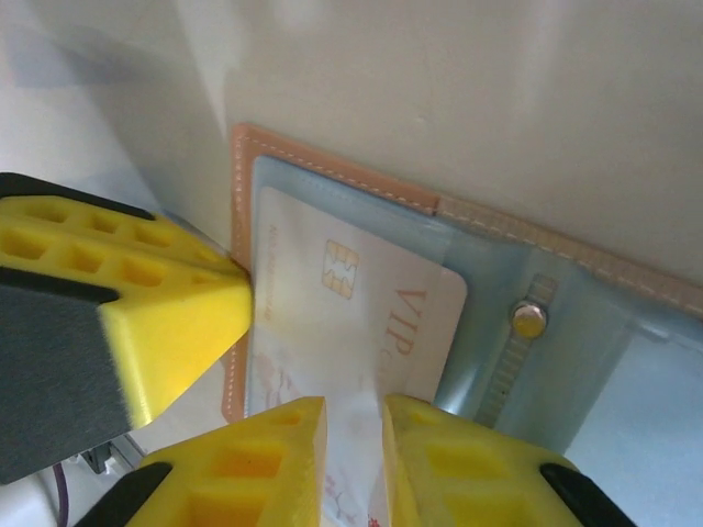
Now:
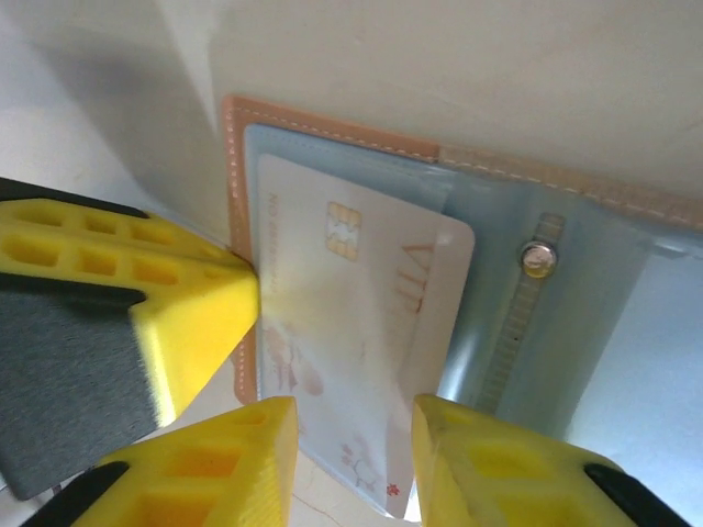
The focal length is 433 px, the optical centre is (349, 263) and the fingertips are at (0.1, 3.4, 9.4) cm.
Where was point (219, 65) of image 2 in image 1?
[233, 97]
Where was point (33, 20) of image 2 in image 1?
[62, 20]
